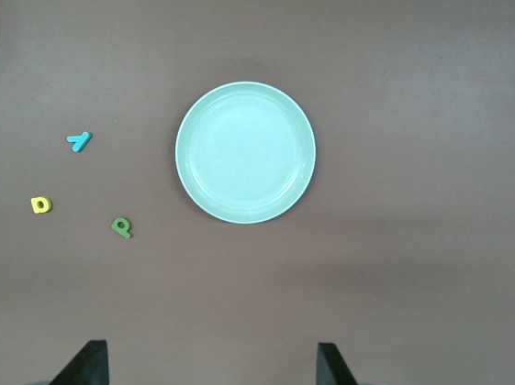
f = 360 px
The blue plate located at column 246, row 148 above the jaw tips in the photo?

yes

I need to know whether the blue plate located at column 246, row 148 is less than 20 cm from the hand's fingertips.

no

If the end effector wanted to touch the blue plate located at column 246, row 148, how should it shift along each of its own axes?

2.5 cm to the right; 12.4 cm up; 37.4 cm forward

